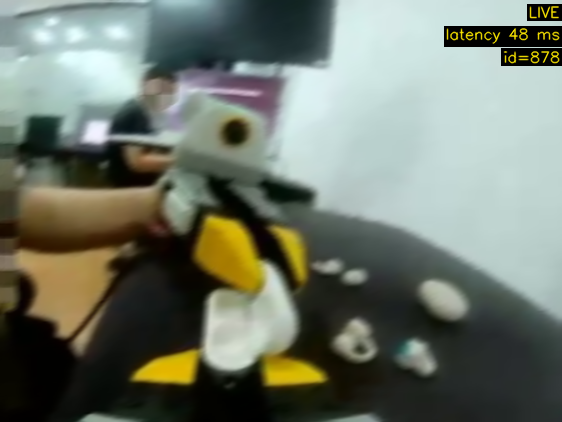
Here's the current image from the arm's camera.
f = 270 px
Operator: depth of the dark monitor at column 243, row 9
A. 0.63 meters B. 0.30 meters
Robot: A. 0.63 meters
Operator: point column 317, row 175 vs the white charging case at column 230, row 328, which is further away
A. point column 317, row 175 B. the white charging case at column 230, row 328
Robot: A. point column 317, row 175
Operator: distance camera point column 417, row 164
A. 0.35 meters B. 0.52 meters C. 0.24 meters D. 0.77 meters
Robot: D. 0.77 meters
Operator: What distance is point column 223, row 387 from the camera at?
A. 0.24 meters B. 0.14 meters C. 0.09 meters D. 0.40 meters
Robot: C. 0.09 meters
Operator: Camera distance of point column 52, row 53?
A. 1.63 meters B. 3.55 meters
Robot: A. 1.63 meters
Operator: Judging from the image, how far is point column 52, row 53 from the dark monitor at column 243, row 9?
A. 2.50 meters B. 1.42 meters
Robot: A. 2.50 meters
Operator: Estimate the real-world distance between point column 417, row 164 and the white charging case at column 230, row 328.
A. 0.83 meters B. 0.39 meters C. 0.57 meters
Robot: A. 0.83 meters
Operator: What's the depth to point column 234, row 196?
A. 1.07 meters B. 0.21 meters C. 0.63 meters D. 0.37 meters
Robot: B. 0.21 meters
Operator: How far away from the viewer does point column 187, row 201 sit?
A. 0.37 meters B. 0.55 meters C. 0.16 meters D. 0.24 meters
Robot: C. 0.16 meters
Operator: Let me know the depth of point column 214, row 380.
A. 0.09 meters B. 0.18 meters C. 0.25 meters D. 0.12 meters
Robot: A. 0.09 meters
